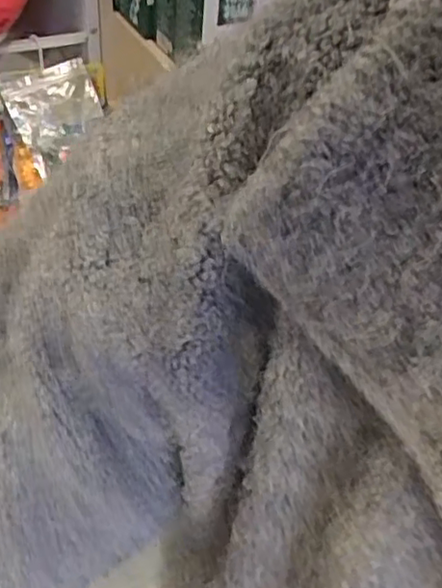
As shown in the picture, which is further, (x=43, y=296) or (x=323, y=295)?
(x=43, y=296)

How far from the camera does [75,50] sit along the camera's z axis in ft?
3.235

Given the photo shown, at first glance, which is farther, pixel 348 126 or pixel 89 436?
pixel 89 436

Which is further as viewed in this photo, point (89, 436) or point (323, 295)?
point (89, 436)

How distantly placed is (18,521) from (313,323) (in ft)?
0.601

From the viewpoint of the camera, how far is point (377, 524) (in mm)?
228

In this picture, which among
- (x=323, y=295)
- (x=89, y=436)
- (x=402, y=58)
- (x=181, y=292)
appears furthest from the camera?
(x=89, y=436)

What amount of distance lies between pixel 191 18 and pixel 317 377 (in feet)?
2.142

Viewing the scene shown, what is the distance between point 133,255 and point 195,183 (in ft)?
0.134

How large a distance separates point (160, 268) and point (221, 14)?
1.990 feet

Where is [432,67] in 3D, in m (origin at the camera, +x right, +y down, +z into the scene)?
(0.058, -0.062, 0.179)

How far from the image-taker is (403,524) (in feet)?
0.731

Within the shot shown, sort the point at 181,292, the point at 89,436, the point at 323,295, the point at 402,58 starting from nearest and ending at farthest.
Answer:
the point at 402,58 → the point at 323,295 → the point at 181,292 → the point at 89,436

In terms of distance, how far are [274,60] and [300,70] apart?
0.013 m

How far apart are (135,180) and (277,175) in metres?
0.085

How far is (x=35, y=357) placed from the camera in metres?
0.264

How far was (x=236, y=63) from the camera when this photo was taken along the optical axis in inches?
9.06

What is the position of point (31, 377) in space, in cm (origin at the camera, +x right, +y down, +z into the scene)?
(-7.9, 3.5, 26.6)

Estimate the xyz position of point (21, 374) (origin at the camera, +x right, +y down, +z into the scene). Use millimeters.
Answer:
(-85, 34, 271)

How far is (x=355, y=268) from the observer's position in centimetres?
19.4

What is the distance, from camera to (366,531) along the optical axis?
233mm

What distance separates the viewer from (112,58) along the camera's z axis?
3.280ft

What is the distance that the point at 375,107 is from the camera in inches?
7.25
